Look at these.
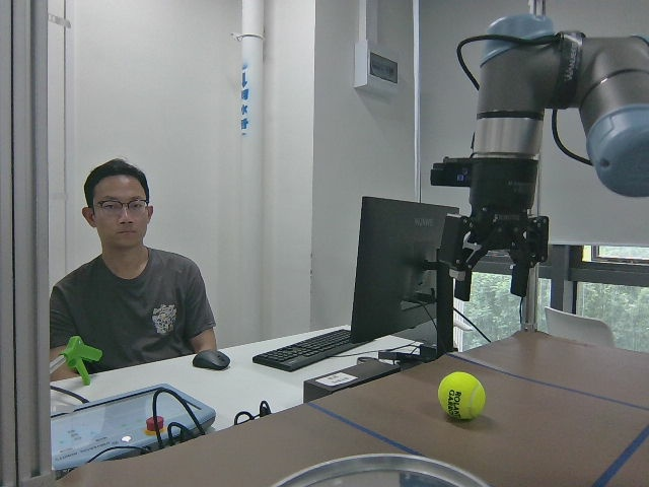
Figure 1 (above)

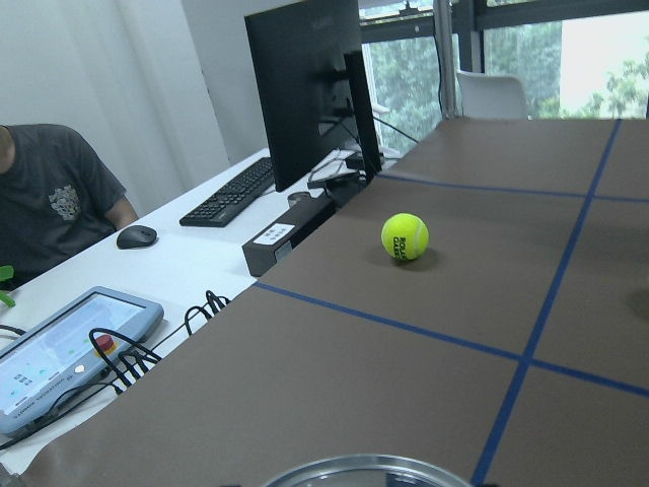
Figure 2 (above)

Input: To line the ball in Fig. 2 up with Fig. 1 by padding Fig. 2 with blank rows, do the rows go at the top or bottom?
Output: top
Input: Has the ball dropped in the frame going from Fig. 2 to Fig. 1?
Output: yes
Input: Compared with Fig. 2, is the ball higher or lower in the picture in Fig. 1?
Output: lower
